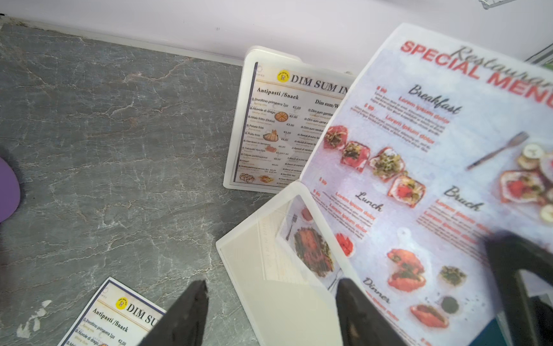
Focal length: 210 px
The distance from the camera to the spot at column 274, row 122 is eleven inches.
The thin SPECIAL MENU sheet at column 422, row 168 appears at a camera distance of five inches.
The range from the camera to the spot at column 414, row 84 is six inches.
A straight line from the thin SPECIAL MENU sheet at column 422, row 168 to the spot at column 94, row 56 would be twenty-one inches long.
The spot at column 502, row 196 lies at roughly five inches from the camera.
